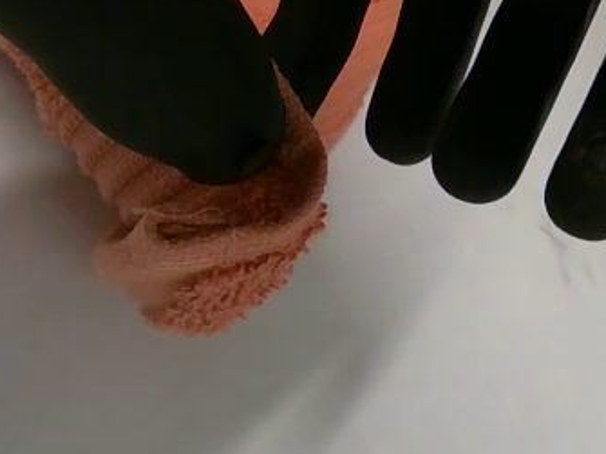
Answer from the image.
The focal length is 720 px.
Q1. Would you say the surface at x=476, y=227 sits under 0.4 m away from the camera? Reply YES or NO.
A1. YES.

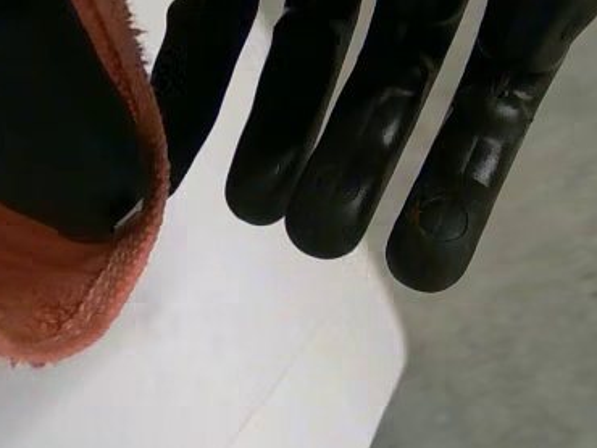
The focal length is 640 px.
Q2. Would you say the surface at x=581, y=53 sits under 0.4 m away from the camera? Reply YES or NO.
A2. NO.

